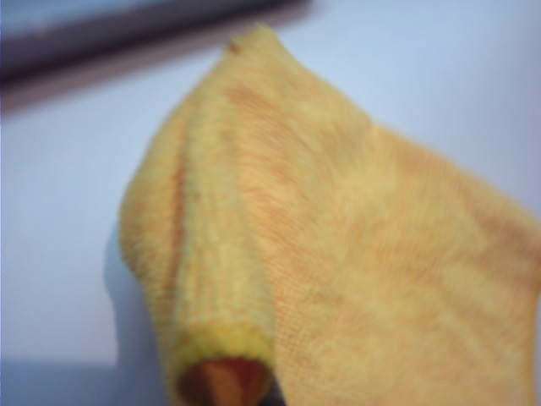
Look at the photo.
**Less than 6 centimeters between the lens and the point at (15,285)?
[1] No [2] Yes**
1

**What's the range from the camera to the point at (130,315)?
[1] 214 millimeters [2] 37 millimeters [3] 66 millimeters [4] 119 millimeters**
4

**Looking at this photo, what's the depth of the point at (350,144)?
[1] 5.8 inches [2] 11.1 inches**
1

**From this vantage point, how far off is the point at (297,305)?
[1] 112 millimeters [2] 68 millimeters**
1

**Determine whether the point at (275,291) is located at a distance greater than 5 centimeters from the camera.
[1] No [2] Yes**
2

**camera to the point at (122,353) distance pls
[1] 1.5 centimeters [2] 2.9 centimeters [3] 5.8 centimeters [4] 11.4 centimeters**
4

